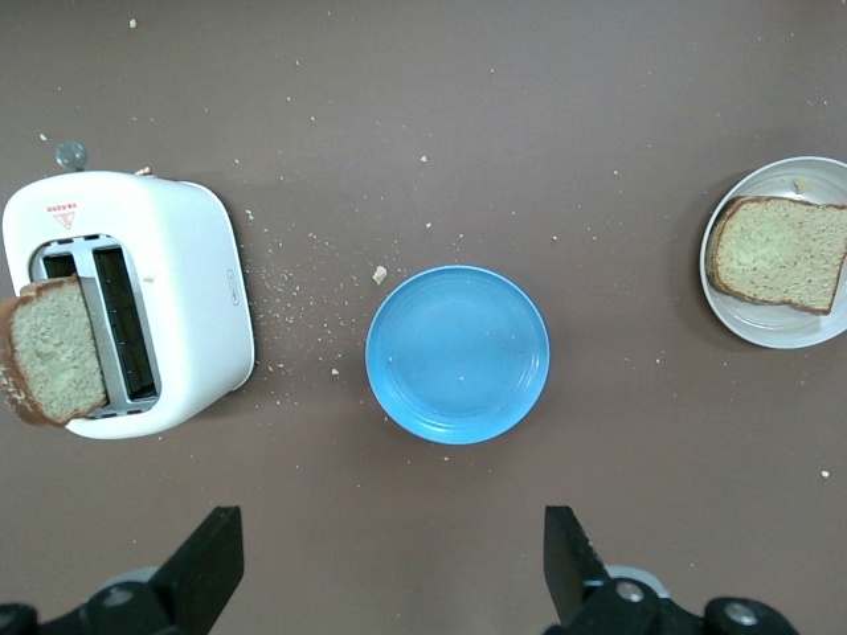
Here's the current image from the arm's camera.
Operator: Is the toaster lost if only the right half of the frame is kept?
Robot: yes
Operator: Between saying the toaster is on the photo's right and saying it is on the photo's left, which is the mistake, the second or the first?
Robot: the first
